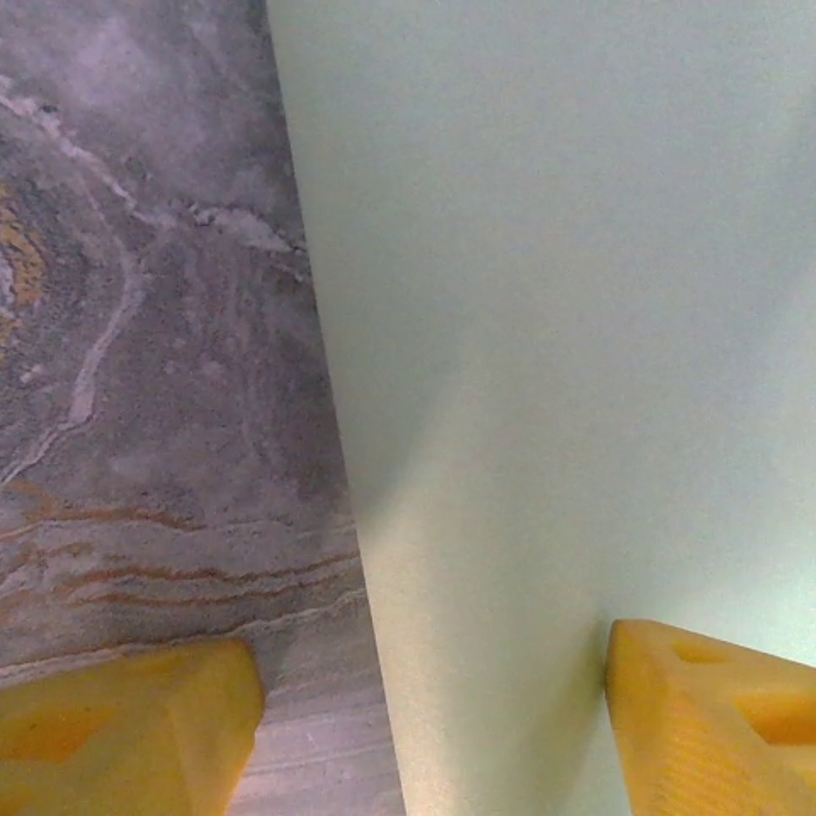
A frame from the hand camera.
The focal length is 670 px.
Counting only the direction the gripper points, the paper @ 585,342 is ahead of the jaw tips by 1.8 centimeters.
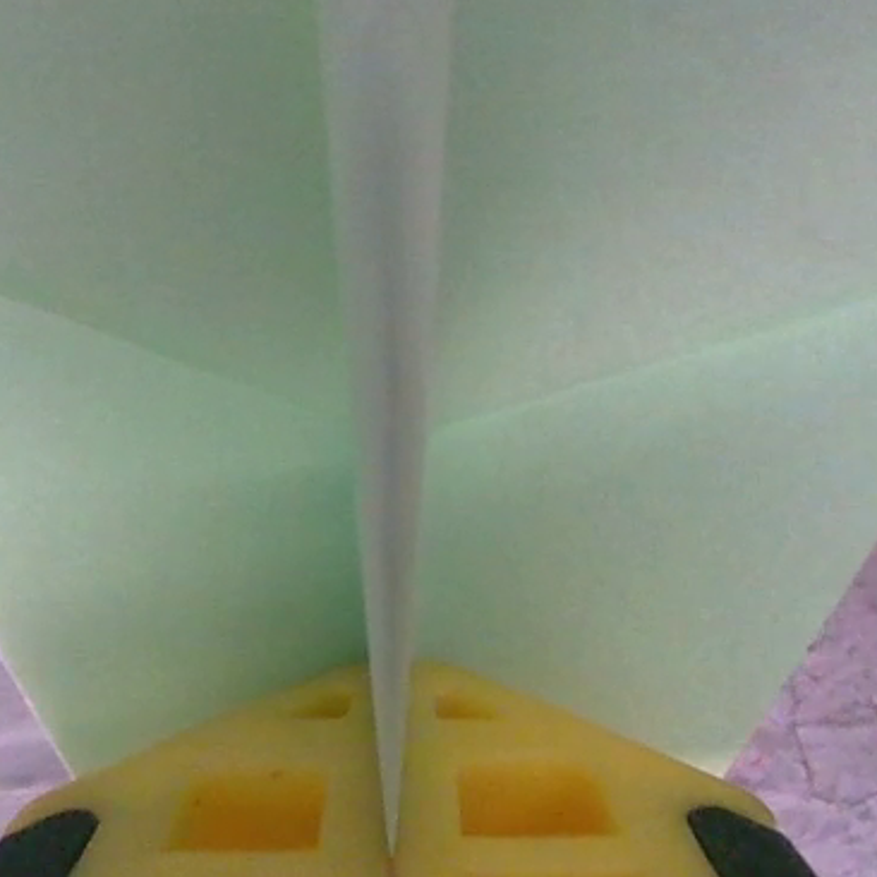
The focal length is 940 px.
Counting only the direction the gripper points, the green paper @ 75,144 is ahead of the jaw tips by 1.4 centimeters.
